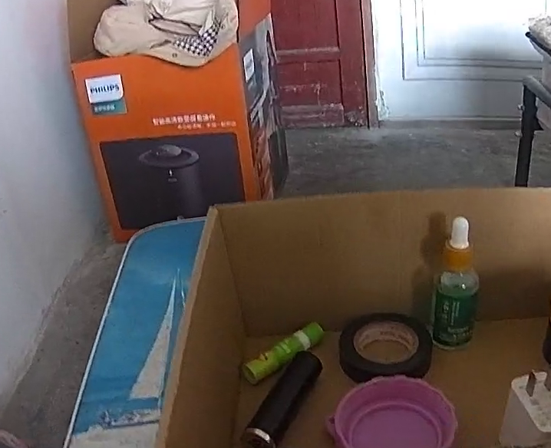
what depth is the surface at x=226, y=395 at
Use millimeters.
328 millimeters
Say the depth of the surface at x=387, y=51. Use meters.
1.994 meters
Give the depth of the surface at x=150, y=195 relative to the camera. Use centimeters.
146.4 centimeters
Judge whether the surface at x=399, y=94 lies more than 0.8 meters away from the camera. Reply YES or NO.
YES
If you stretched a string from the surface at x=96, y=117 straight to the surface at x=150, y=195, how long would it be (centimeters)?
24.8 centimeters
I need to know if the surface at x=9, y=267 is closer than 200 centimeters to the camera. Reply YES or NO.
YES
